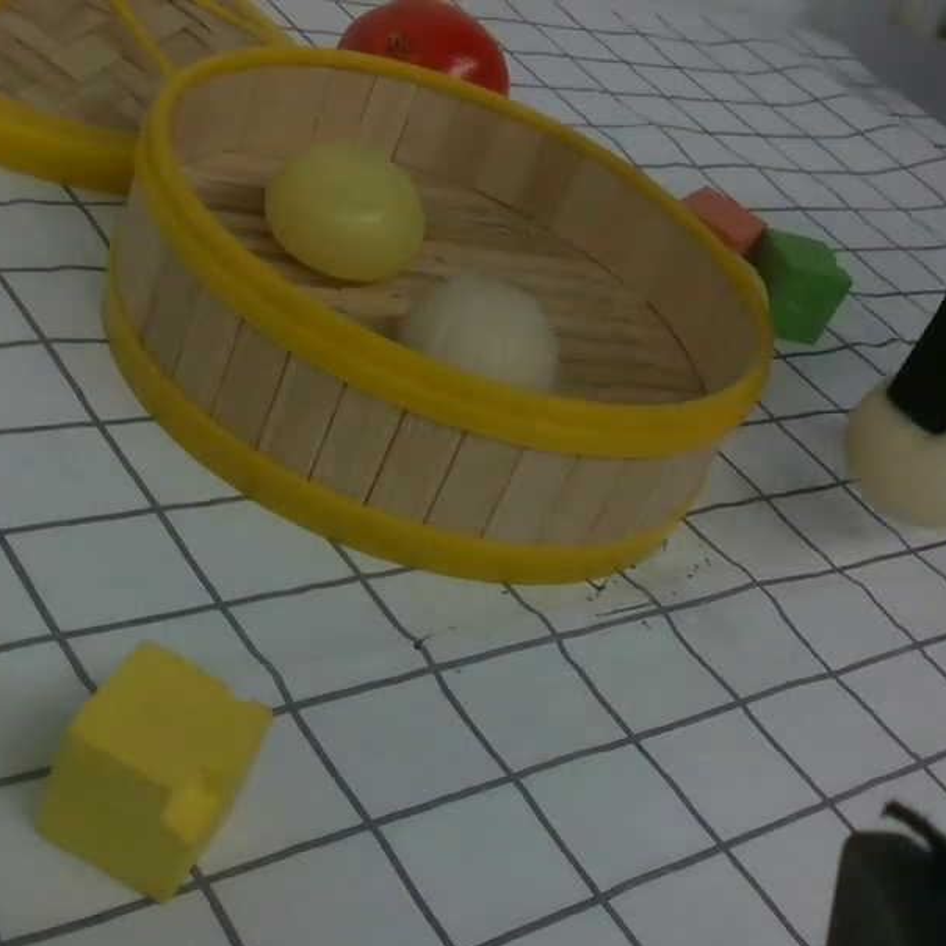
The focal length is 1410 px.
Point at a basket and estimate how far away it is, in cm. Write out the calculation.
Position in the image: (500, 483)
Edge pixels: (126, 207), (723, 435)
Apparent size = sqrt((723 - 126)^2 + (435 - 207)^2) = 639 px
Actual size ≈ 19.5 cm
Distance = focal length * actual size / apparent size = 1410 * 19.5 / 639 = 43.0 cm
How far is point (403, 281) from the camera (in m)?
0.483
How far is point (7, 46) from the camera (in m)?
0.523
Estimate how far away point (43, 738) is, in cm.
33.2
